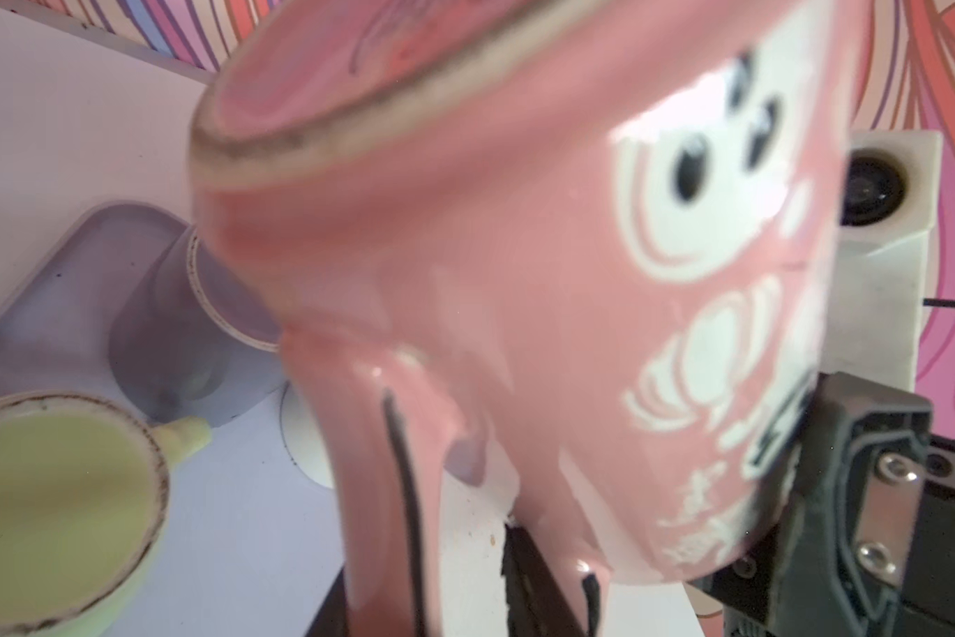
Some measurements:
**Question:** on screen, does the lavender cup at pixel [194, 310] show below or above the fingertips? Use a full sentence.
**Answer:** The lavender cup at pixel [194, 310] appears above the fingertips in the image.

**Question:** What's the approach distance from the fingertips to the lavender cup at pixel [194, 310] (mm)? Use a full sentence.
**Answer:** In the gripper's forward direction, the gap from the tips to the lavender cup at pixel [194, 310] measures 112 millimetres.

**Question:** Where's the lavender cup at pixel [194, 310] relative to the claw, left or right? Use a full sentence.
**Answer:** In this image, the lavender cup at pixel [194, 310] sits on the gripper's left.

